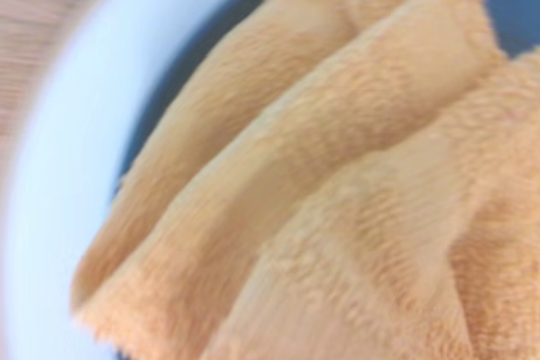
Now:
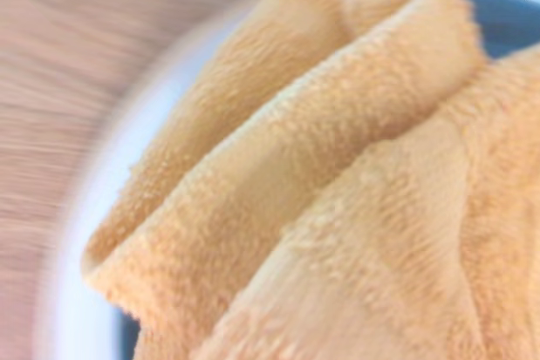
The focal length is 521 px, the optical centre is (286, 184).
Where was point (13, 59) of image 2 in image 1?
out of view
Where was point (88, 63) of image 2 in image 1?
out of view
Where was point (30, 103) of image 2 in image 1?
[4, 13]
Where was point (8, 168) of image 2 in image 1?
out of view
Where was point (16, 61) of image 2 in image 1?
out of view
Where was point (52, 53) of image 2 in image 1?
out of view
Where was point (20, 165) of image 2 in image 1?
out of view
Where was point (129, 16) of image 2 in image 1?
out of view
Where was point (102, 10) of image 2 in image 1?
out of view
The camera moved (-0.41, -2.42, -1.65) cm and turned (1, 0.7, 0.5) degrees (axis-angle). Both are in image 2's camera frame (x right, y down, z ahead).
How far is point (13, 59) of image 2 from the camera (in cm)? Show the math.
In image 1: out of view, so can't triangulate
Depth by eye ≈ 19.6 cm
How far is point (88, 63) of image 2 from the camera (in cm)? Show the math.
In image 1: out of view, so can't triangulate
Depth by eye ≈ 19.8 cm
